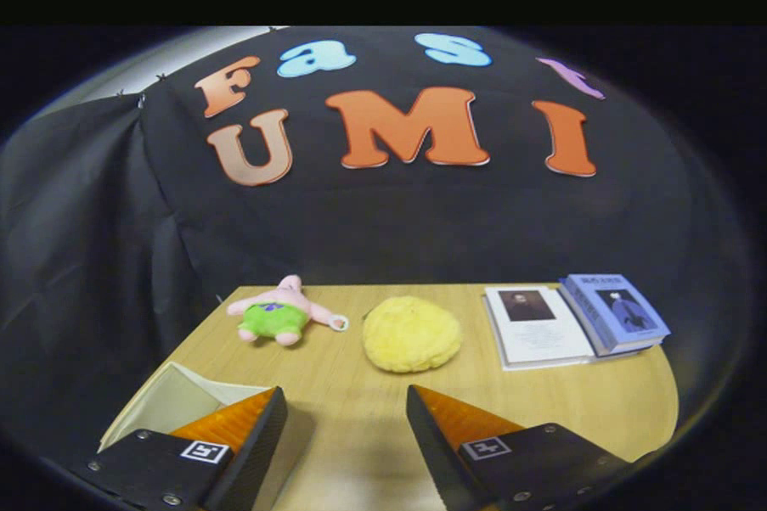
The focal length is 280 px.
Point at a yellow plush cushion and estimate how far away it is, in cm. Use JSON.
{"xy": [411, 338], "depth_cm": 38.9}
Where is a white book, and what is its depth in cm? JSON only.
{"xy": [539, 335], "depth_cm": 41.1}
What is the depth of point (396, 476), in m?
0.278
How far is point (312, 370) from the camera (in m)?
0.463
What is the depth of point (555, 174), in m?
0.417
